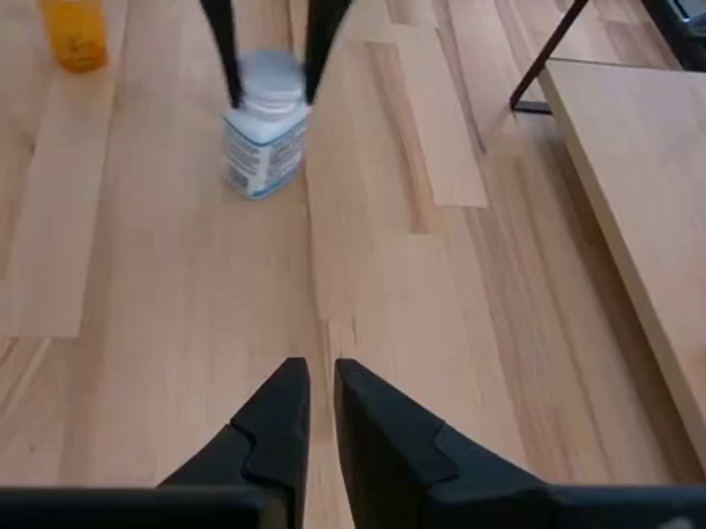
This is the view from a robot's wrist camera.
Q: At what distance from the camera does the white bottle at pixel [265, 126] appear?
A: 29.8 cm
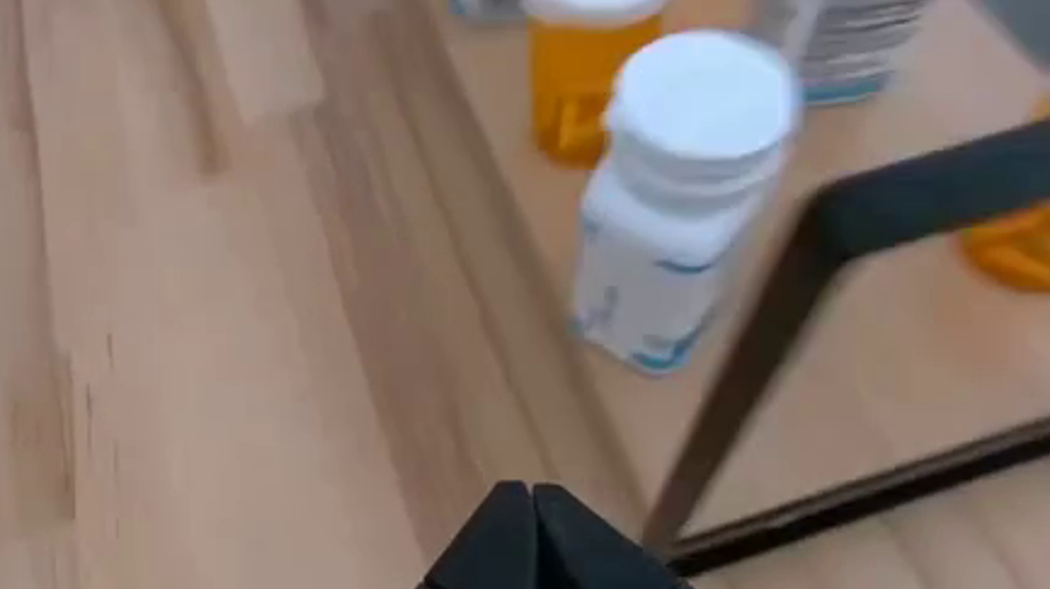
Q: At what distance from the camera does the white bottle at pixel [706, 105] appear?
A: 17.1 cm
